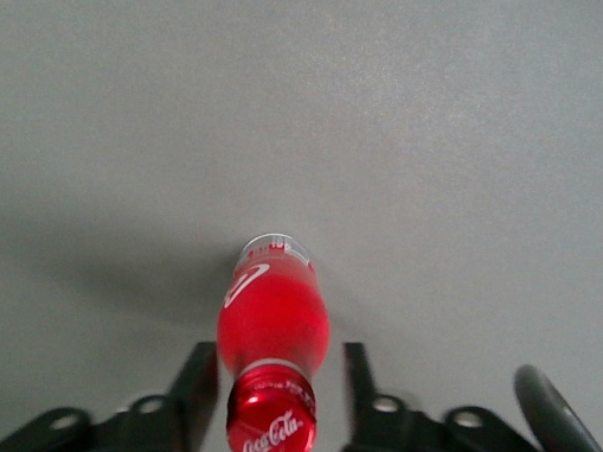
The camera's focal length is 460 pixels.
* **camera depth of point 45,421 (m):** 0.10
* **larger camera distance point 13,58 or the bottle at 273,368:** point 13,58
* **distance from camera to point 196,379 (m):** 0.13
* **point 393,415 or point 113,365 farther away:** point 113,365
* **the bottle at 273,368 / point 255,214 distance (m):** 0.18
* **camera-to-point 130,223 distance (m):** 0.30
